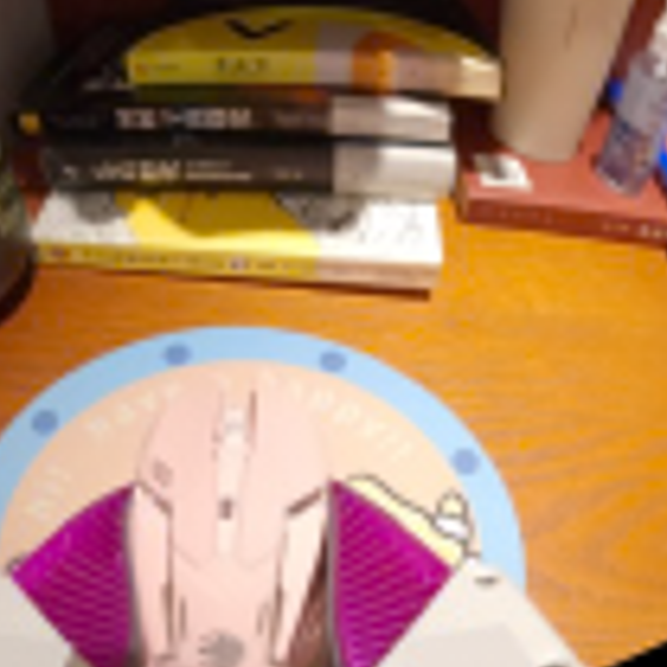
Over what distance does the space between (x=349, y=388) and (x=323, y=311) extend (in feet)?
0.154

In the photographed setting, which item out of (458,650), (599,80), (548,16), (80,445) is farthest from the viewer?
(599,80)

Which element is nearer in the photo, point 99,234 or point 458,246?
point 99,234

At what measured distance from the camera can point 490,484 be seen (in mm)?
220

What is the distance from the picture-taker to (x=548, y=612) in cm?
18.7

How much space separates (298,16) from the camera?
0.303 m

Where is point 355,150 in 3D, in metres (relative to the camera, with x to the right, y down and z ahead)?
(0.013, -0.089, 0.267)

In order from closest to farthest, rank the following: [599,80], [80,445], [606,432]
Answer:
1. [80,445]
2. [606,432]
3. [599,80]

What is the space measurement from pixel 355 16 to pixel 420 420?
241mm

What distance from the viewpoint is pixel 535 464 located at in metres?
0.229

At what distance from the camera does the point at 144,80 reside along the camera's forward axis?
26.6 centimetres

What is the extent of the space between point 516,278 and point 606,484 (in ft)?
0.409

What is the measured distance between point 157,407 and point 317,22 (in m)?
0.234

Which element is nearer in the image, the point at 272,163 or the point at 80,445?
the point at 80,445

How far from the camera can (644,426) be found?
24.4 cm

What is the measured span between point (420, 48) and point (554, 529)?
24.4cm

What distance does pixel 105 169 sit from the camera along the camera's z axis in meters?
0.270

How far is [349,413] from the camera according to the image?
0.236 metres

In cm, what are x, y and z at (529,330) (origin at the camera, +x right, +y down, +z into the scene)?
(10.1, 0.0, 27.7)

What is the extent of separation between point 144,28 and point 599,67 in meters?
0.278

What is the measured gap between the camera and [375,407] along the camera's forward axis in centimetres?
23.8

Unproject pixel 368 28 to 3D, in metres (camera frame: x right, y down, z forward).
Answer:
(0.027, -0.172, 0.290)
